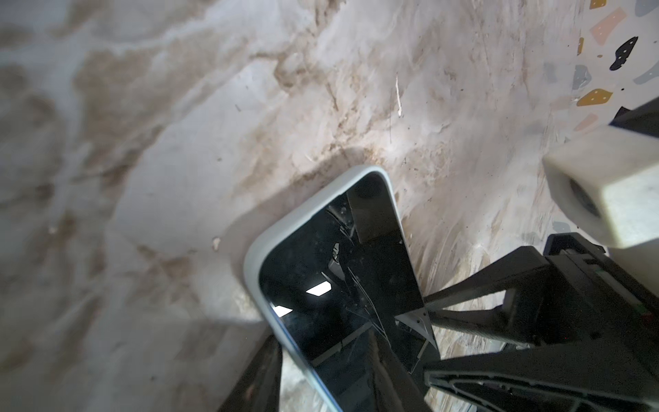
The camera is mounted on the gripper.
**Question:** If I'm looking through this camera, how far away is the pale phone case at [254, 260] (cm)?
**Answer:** Depth: 8.2 cm.

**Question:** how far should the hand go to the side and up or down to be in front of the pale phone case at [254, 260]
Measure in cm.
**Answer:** Move the gripper 2.4 cm left and 3.8 cm up.

